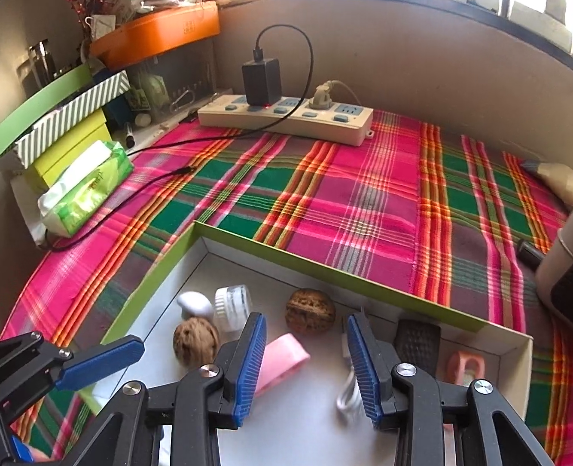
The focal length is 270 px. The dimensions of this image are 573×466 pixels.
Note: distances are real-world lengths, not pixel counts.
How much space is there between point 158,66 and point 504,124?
591 millimetres

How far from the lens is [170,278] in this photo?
173 millimetres

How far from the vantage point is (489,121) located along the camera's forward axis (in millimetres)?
304

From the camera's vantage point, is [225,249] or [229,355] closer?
[229,355]

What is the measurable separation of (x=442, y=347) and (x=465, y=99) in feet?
1.257

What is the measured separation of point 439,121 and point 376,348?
41.6 centimetres

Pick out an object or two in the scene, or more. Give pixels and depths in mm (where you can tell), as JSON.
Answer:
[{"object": "flat pink plastic clip", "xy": [282, 362], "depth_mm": 124}, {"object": "pink-and-green plaid cloth", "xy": [348, 189], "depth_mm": 241}, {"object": "white coiled cable", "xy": [348, 389]}, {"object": "dark grid-textured block", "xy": [416, 344], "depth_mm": 121}]

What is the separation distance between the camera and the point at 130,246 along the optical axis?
0.732ft

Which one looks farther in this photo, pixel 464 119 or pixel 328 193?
pixel 464 119

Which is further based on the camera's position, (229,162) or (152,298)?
(229,162)

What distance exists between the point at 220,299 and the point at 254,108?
293 millimetres

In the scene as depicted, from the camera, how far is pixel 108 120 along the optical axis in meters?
0.421

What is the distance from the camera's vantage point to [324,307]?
144 millimetres

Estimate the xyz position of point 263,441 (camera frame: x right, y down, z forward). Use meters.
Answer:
(-0.015, 0.114, 0.113)

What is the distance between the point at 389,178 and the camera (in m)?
0.256

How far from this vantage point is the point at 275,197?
0.796 ft

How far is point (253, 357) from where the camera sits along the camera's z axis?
89 mm

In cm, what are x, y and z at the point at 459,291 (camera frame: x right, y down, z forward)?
(12.8, 4.1, 16.3)
